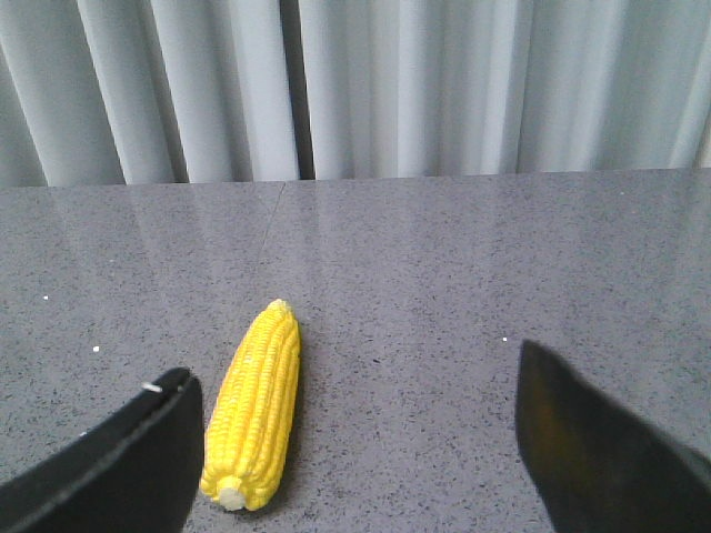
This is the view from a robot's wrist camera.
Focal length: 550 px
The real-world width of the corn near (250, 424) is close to 4.8 cm.
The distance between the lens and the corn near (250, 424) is 32.1 cm.
